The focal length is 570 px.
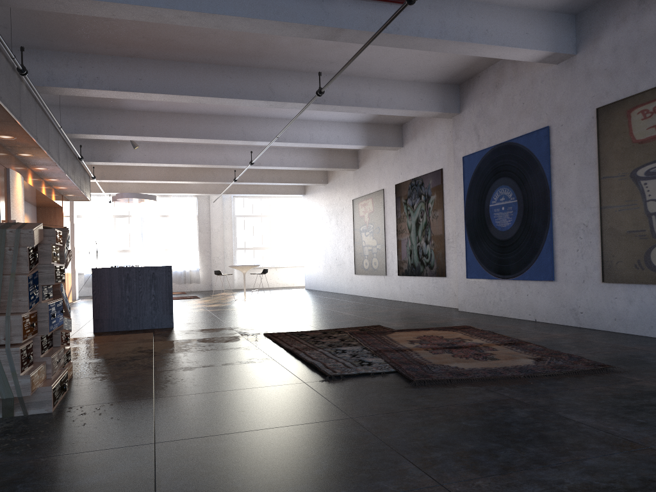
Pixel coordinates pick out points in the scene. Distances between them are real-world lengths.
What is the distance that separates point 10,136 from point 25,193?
148 inches

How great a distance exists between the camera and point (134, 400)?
3974 mm

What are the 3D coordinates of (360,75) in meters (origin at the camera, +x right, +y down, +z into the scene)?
(0.13, -2.98, 9.27)

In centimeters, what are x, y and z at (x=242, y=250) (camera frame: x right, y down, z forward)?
(-447, -34, 2310)

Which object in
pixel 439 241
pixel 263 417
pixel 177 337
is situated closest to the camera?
pixel 263 417

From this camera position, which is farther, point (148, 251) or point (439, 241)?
point (148, 251)

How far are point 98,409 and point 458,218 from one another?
745 centimetres

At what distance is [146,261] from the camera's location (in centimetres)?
2156

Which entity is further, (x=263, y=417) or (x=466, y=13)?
(x=466, y=13)

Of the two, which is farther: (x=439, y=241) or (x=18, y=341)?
(x=439, y=241)

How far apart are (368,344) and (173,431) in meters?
3.15

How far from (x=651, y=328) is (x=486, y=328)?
6.33 ft

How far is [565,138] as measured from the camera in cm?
743

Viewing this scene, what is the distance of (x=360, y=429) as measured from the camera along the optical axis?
123 inches

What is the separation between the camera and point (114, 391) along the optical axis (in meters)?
4.31

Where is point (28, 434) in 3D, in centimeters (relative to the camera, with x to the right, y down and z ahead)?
(-184, 100, 322)

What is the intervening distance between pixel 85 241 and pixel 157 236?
253 cm

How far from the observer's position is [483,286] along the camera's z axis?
937 cm

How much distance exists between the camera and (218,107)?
10.8 metres

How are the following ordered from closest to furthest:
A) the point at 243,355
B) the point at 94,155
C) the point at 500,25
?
the point at 243,355, the point at 500,25, the point at 94,155

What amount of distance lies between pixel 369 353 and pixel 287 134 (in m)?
7.30

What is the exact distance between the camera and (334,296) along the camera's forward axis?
15495 millimetres

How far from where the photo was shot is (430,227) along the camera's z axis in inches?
455
